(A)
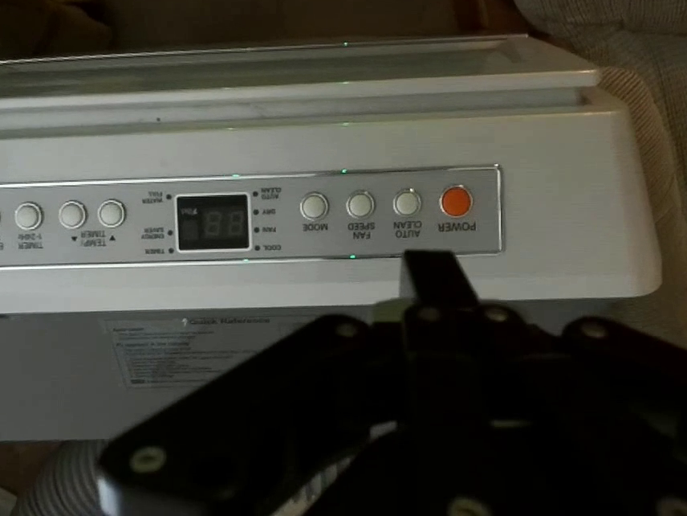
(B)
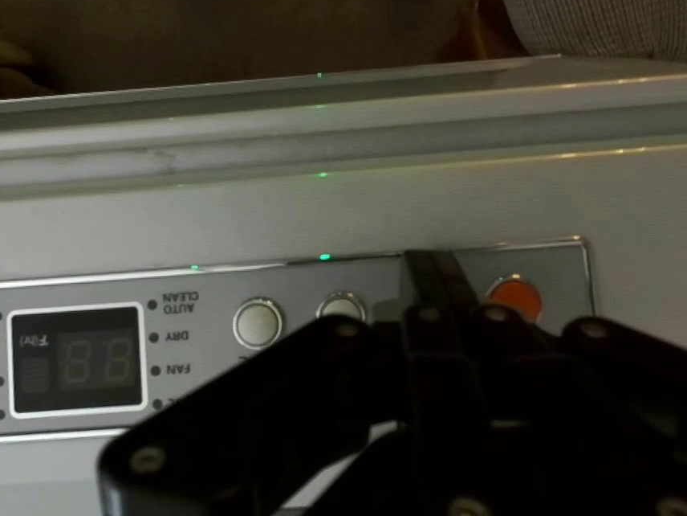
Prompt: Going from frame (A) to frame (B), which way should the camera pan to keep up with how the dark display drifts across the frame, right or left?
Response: left

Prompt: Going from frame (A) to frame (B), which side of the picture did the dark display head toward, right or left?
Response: left

